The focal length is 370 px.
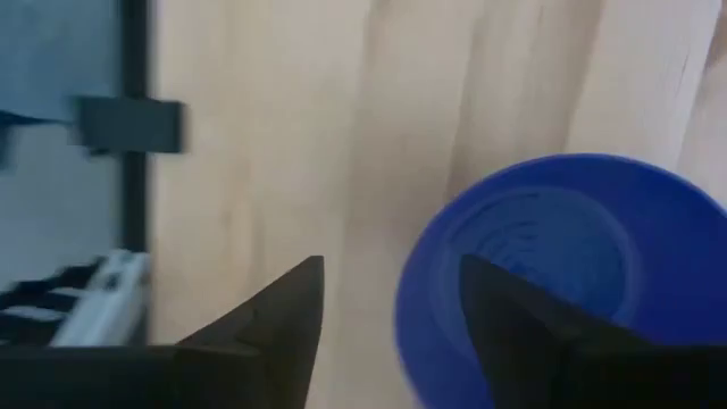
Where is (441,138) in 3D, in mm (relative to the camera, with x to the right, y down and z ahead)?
(36, -32, 168)

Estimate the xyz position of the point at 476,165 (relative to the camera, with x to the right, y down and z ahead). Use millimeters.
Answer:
(52, -19, 167)

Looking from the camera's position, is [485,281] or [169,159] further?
[169,159]

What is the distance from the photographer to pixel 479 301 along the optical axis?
9.2 centimetres

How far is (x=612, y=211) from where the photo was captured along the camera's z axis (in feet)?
0.498

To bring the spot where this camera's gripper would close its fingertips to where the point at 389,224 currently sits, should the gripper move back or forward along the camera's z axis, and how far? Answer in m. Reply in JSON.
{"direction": "forward", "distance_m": 0.069}

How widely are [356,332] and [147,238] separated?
124 millimetres

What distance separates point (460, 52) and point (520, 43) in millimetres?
25

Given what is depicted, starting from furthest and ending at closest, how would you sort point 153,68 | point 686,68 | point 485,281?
point 153,68, point 686,68, point 485,281

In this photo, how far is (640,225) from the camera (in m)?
0.146

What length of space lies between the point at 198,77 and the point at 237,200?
0.063m

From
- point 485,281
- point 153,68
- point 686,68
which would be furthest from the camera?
point 153,68

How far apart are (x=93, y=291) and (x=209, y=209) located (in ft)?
0.254

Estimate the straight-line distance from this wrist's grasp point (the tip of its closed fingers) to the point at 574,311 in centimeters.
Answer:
4.8

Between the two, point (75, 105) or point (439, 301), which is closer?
point (439, 301)

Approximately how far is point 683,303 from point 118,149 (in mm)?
257

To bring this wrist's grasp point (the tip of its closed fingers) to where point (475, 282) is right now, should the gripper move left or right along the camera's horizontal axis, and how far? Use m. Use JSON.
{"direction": "right", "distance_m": 0.018}

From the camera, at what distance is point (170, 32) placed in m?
0.179

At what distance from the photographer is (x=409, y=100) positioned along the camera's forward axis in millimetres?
167

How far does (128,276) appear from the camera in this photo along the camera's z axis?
199mm

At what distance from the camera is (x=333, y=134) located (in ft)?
0.574

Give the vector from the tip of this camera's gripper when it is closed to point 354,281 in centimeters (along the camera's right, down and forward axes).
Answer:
(-1.4, 1.8, 7.7)

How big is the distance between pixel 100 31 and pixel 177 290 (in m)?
0.139

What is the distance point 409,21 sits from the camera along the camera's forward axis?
161 mm

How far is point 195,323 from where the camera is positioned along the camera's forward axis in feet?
0.671

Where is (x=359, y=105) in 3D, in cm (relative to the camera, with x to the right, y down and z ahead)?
(-0.1, -4.7, 17.1)

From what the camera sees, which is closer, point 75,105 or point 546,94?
point 546,94
